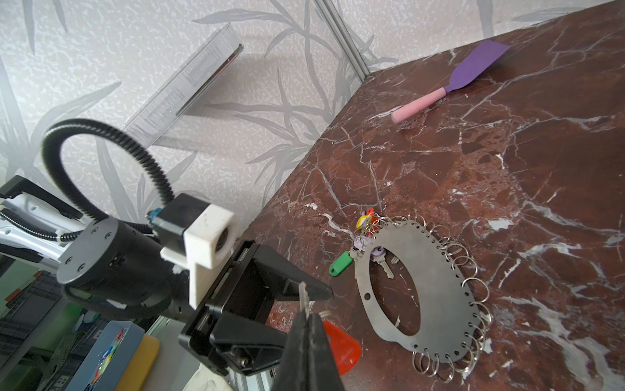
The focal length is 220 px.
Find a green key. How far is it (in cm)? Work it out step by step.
Location: (343, 261)
Endpoints: (330, 273), (349, 255)
Size in the image = √((349 - 330)² + (273 - 255)²) = 26 px
True size ≈ 4.3 cm
Depth = focal length × true size / size in the image = 220 × 4.3 / 26 = 36.4 cm
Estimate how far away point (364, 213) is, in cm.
39.7
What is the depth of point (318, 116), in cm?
80.1
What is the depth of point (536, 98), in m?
0.308
